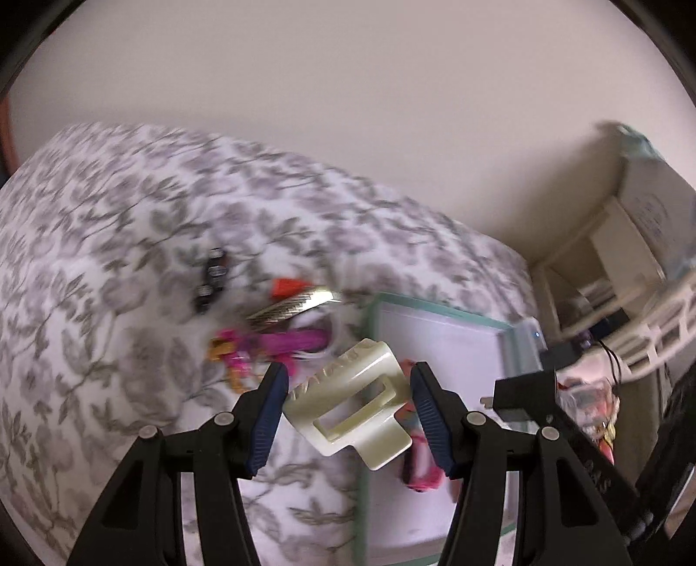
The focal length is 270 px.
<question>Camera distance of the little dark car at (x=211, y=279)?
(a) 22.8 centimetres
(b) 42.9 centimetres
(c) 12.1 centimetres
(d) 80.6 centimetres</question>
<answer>a</answer>
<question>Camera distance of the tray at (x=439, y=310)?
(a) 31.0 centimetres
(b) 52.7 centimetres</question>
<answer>a</answer>
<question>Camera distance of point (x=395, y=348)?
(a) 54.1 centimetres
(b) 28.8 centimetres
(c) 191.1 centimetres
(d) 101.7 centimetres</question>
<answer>b</answer>
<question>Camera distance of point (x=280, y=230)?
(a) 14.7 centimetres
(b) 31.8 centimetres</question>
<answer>b</answer>
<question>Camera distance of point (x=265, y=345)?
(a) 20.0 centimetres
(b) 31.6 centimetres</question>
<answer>a</answer>
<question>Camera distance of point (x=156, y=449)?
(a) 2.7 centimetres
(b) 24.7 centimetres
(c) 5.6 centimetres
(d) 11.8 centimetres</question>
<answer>c</answer>
